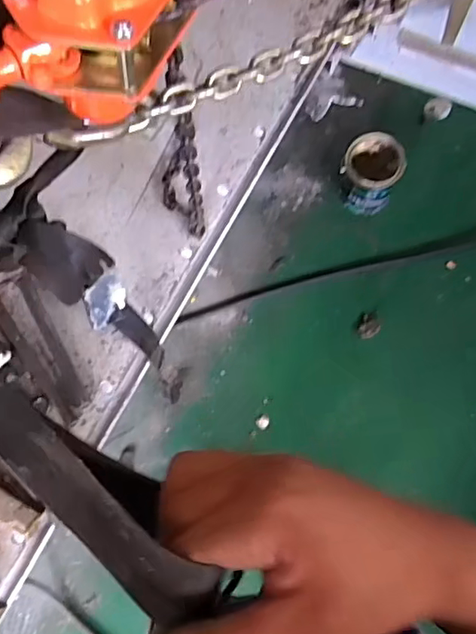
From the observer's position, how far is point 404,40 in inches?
52.24

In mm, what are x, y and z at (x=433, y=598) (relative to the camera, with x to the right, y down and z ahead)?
(85, 123, 228)

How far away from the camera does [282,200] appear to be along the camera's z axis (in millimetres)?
1658

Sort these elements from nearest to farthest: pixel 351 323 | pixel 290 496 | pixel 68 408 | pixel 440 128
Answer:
pixel 290 496 → pixel 68 408 → pixel 351 323 → pixel 440 128

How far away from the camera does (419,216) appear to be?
166.0 cm

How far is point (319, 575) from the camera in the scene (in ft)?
0.69

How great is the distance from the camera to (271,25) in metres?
1.18

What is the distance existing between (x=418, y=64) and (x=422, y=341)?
68.9 cm

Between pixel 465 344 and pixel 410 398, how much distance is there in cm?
21.1

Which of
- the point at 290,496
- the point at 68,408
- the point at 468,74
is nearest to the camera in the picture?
the point at 290,496

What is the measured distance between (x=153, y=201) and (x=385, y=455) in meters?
0.88

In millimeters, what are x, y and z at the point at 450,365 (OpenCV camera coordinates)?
(566, 133, 1459)

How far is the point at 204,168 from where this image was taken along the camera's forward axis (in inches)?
43.83

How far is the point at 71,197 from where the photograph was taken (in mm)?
1074

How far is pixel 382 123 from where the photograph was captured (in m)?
1.76

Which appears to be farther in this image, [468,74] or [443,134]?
[443,134]

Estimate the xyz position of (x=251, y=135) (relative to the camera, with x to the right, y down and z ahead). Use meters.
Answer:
(0.026, -0.357, 1.122)

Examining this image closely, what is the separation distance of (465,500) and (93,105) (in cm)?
127.2

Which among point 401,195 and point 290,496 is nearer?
point 290,496

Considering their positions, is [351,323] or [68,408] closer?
[68,408]

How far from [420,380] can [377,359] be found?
0.409 feet

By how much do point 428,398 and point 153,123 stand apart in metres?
0.95

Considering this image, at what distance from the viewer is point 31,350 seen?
0.99 metres
